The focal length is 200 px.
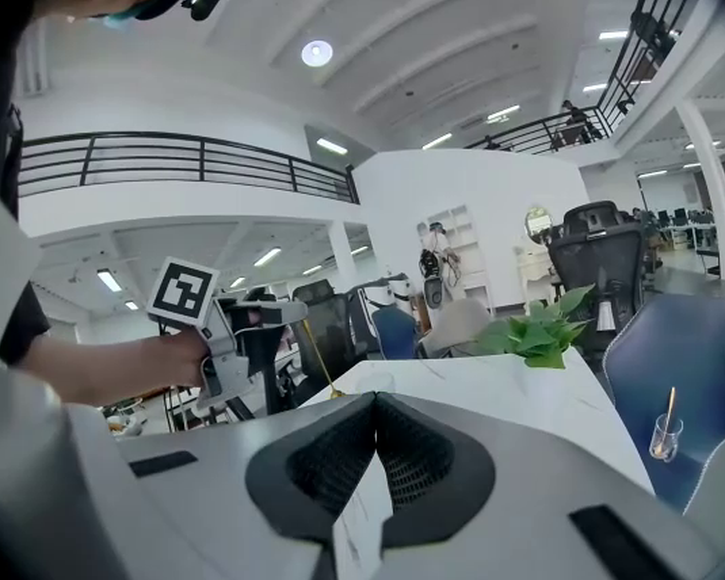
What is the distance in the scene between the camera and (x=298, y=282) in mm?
7284

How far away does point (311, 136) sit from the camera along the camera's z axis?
4.66 m

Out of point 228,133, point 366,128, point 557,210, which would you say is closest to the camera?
point 557,210

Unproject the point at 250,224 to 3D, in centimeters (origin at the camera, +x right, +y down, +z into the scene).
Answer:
(-183.5, -106.8, 307.6)

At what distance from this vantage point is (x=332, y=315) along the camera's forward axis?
153.9cm

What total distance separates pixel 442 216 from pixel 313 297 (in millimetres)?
2545

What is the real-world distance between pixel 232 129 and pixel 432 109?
541.0 cm

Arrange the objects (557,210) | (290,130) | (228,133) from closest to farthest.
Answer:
(557,210)
(228,133)
(290,130)

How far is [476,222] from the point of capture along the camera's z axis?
2.78m

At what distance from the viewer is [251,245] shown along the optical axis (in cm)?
398.2

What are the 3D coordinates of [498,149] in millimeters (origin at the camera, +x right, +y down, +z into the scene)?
(2977, -3211, 3530)

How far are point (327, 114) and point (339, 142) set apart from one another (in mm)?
945

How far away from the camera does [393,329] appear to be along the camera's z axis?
5.038ft

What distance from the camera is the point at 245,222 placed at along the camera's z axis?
2.93m

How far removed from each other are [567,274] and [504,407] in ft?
3.36

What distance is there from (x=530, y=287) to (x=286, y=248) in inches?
196.34

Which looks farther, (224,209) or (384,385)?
(224,209)

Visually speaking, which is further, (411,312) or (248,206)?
(411,312)

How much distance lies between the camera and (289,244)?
15.206 ft

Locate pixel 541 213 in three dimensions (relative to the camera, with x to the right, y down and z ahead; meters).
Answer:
(2.552, -1.139, 2.240)

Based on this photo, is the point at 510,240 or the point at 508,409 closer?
the point at 508,409

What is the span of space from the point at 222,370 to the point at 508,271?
334.4 cm

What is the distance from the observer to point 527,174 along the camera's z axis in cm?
226.0
